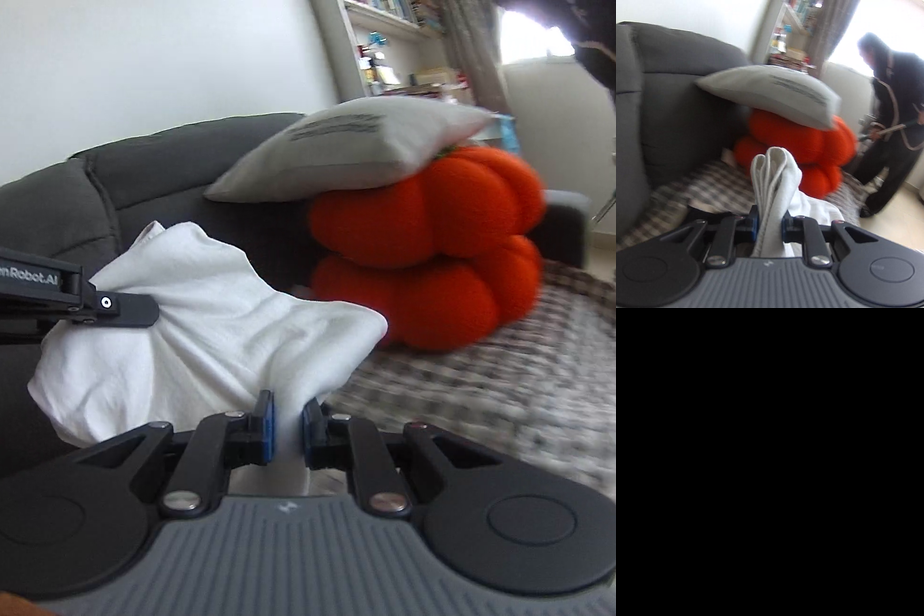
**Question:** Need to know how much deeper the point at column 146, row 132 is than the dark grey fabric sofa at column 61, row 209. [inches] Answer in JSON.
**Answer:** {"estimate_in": 10.0}

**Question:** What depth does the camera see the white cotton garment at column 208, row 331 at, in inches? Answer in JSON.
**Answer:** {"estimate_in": 6.7}

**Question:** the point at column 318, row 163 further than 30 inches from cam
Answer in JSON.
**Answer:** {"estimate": false}

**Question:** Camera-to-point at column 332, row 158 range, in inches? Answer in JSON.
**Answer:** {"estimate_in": 15.3}

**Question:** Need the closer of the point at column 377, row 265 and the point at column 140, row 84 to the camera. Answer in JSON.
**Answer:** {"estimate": "point at column 377, row 265"}

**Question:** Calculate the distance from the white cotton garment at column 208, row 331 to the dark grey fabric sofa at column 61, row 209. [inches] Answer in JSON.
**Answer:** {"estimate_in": 18.4}

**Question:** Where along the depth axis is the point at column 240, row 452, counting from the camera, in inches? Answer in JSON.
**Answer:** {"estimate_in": 3.5}

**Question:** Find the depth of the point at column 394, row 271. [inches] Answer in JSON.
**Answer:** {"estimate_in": 18.0}

